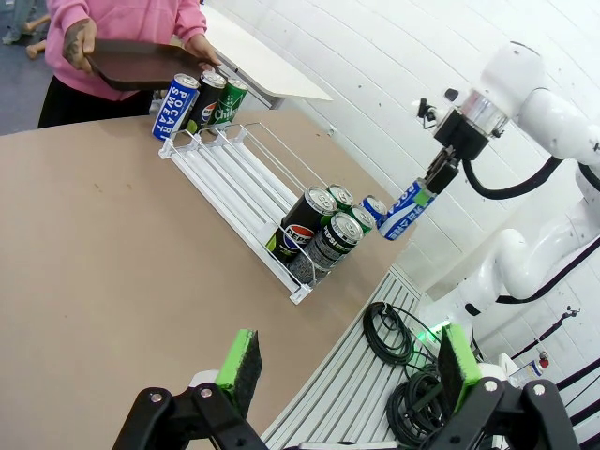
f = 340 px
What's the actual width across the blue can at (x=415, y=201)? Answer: 0.048 m
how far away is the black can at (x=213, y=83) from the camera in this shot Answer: 0.622 m
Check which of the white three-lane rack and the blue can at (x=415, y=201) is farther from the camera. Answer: The white three-lane rack
